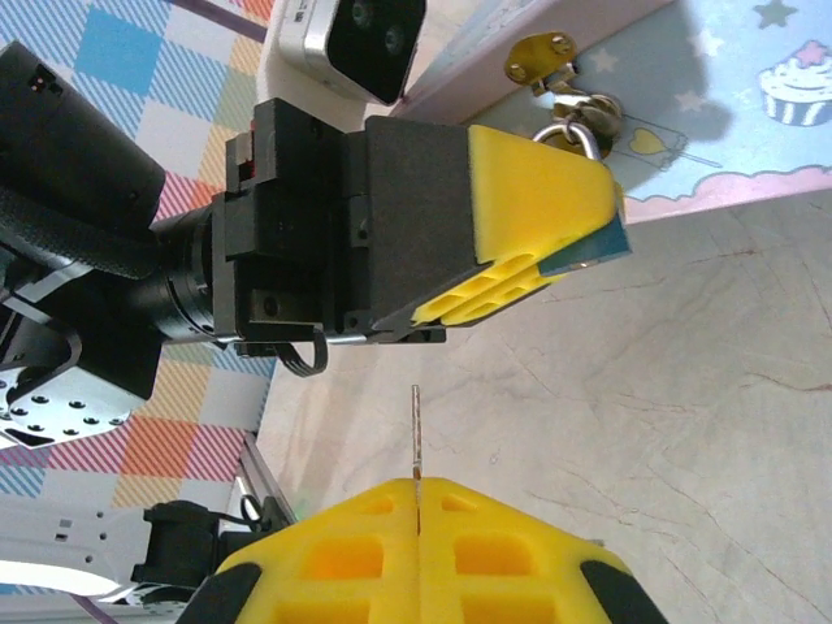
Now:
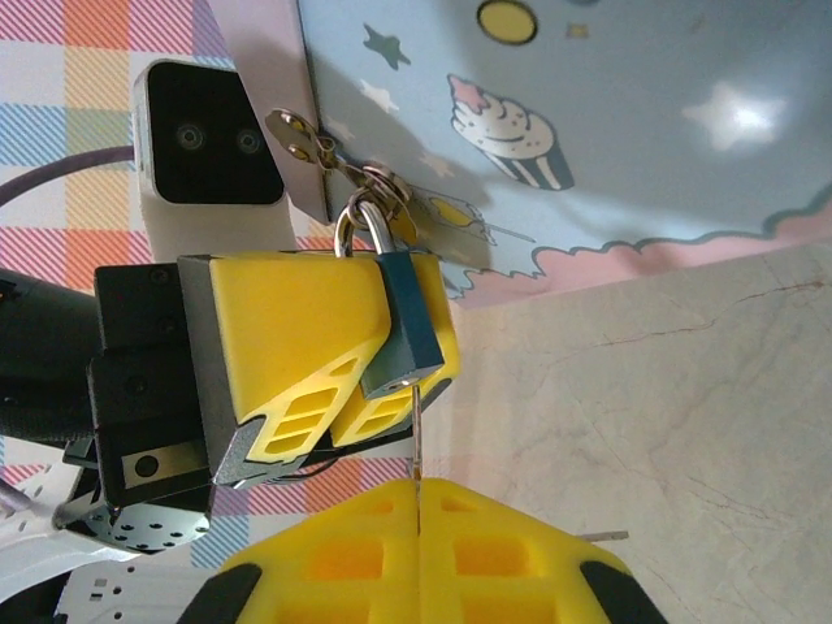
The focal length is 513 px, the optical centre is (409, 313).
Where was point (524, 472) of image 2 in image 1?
[429, 418]
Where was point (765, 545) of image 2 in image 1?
[679, 430]
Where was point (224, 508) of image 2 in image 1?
[18, 456]
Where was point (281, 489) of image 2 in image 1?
[98, 443]
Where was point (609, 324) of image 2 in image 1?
[557, 285]
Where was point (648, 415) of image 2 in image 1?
[586, 352]
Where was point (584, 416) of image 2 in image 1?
[515, 361]
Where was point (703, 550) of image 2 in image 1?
[624, 445]
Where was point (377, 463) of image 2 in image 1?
[215, 431]
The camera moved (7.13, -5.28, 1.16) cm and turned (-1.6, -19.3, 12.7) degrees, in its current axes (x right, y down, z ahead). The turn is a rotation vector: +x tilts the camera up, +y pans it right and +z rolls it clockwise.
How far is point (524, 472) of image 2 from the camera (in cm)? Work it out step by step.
Match in image 1: (429, 418)
Lens distortion: small
Without the rotation = (429, 418) rotated by (1.6, 19.3, -12.7) degrees = (633, 383)
Parallax in x = 633 − 524 = 109 px
Pixels from centre = 633 − 409 = 224 px
Depth = (focal length × move right − pixels from centre × move ahead) ÷ parallax = (513 × 7.13 − 224 × 1.16) ÷ 109 = (3657.69 − 259.84) ÷ 109 = 3397.85 ÷ 109 = 31.2 cm
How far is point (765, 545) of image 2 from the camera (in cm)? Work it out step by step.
Match in image 1: (679, 430)
Lens distortion: small
Without the rotation = (679, 430) rotated by (1.6, 19.3, -12.7) degrees = (983, 345)
Parallax in x = 983 − 765 = 218 px
Pixels from centre = 983 − 409 = 574 px
Depth = (focal length × move right − pixels from centre × move ahead) ÷ parallax = (513 × 7.13 − 574 × 1.16) ÷ 218 = (3657.69 − 665.84) ÷ 218 = 2991.85 ÷ 218 = 13.7 cm
